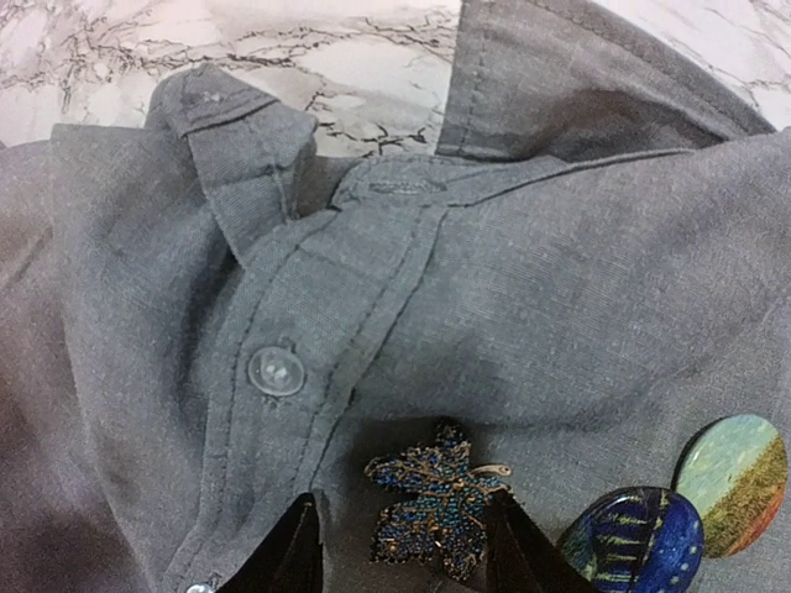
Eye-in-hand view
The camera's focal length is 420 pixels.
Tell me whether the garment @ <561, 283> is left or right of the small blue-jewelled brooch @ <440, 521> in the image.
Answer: right
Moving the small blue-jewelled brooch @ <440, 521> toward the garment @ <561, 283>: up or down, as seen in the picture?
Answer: up
